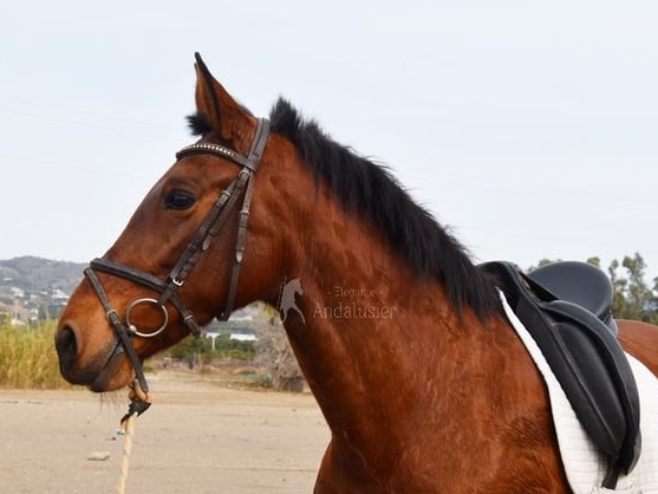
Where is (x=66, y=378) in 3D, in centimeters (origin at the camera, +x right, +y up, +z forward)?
(-93, -47, 347)

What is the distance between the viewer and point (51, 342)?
26110 mm

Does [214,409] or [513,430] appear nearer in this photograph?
[513,430]

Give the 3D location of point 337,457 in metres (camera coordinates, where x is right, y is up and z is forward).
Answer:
(0.03, -0.85, 3.90)

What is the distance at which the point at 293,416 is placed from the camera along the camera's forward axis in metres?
22.0

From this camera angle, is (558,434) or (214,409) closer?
(558,434)

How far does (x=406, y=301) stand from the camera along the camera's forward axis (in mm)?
3926

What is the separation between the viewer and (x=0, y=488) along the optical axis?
37.9 ft

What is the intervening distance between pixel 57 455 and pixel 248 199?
1184cm

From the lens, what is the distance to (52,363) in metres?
26.3

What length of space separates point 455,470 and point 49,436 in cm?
1418

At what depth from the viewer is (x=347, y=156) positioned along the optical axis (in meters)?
4.05

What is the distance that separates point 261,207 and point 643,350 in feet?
8.80

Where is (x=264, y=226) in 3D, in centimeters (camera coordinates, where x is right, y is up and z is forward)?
(-25, 8, 379)

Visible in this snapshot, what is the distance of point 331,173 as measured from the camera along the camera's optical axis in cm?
396

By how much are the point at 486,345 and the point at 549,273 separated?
64.9 inches

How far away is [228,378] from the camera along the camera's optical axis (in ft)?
112

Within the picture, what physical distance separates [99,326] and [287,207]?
0.87m

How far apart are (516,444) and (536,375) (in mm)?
376

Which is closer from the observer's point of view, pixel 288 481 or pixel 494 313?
pixel 494 313

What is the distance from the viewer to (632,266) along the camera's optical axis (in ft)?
136

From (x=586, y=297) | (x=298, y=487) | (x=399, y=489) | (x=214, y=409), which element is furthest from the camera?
(x=214, y=409)

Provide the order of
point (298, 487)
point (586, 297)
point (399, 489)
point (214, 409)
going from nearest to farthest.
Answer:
point (399, 489) → point (586, 297) → point (298, 487) → point (214, 409)
